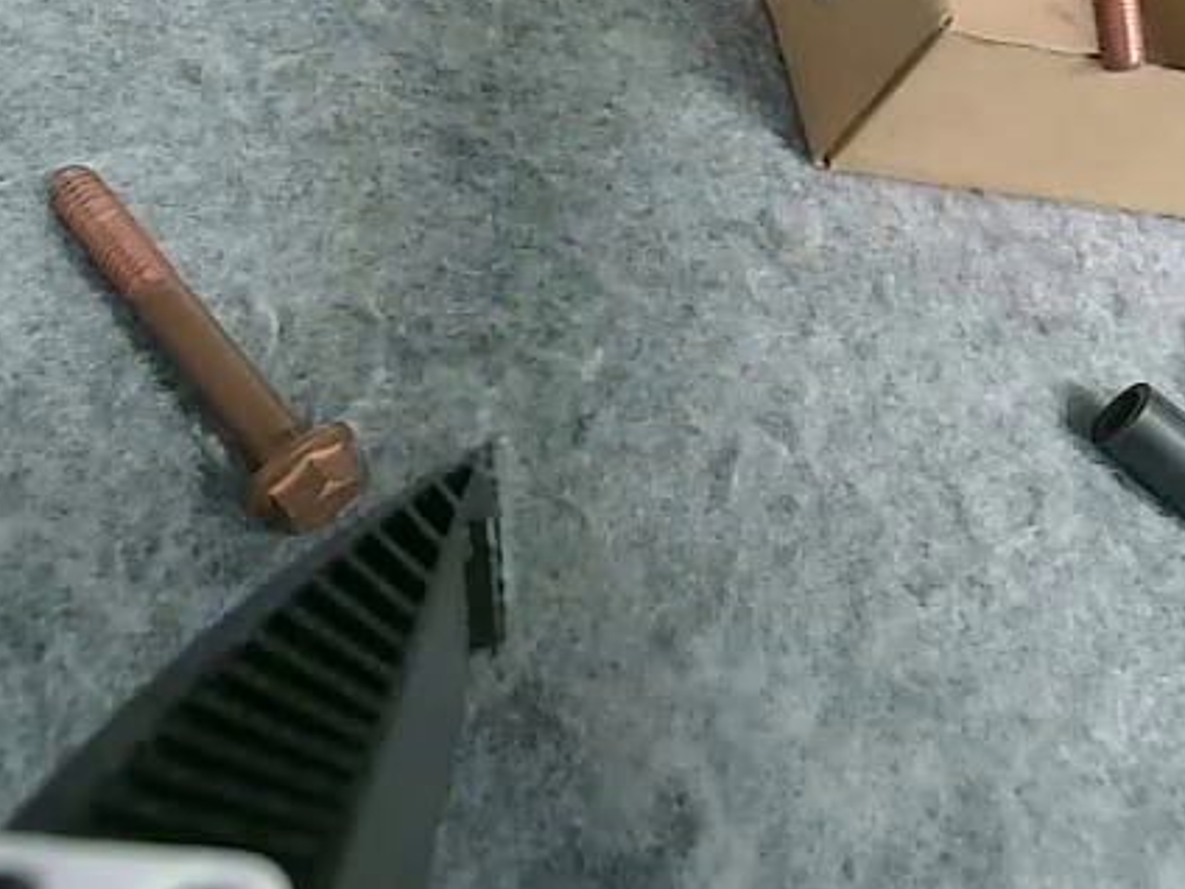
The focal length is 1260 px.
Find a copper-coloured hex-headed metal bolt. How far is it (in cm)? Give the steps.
Pixel: (306, 468)
Endpoints: (90, 257), (339, 509)
Size in pixels = sqrt((339 - 90)**2 + (509 - 257)**2) = 354 px
Actual size ~ 6.0 cm
Depth = focal length * actual size / size in pixels = 1260 * 6.0 / 354 = 21.4 cm
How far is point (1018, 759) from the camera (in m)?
0.23
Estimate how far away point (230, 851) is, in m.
0.08
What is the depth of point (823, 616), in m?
0.23
